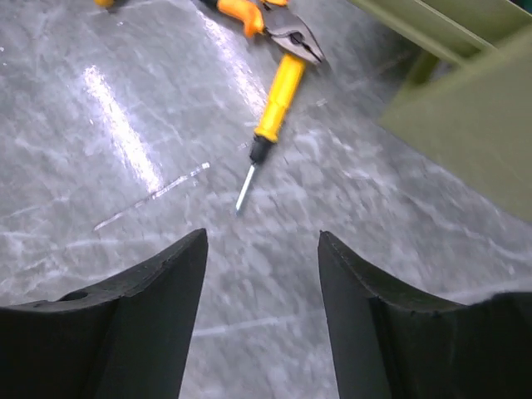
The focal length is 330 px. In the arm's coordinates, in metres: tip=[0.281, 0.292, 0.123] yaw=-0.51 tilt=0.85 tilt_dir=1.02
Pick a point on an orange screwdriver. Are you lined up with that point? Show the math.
Orange screwdriver: at (279, 87)
Spot straight below the gripper: (261, 217)
Offset right in the picture ≈ 0.013 m
Offset up in the picture ≈ 0.097 m
Picture right, in the arm's axes = (cos(yaw), sin(yaw)) = (cos(-0.51), sin(-0.51)) = (0.873, -0.488)
Picture up, in the arm's axes = (-sin(yaw), cos(yaw)) = (0.488, 0.873)
Move = offset right × picture right + offset up × picture up = 0.013 × (0.873, -0.488) + 0.097 × (0.488, 0.873) = (0.059, 0.078) m
Goal = tip + move = (0.281, 0.292) + (0.059, 0.078) = (0.340, 0.370) m
Length of the move = √(0.059² + 0.078²) = 0.098 m
Lined up (within 0.02 m)? 0.098 ≥ 0.02, so no
